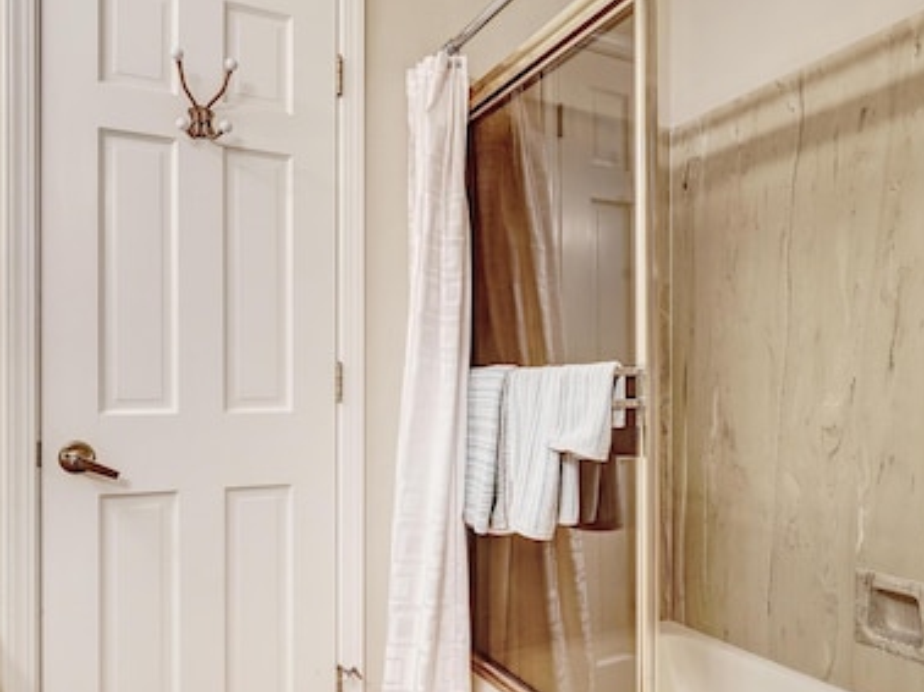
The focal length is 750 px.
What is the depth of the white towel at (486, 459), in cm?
169.7
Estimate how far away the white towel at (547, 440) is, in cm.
152.1
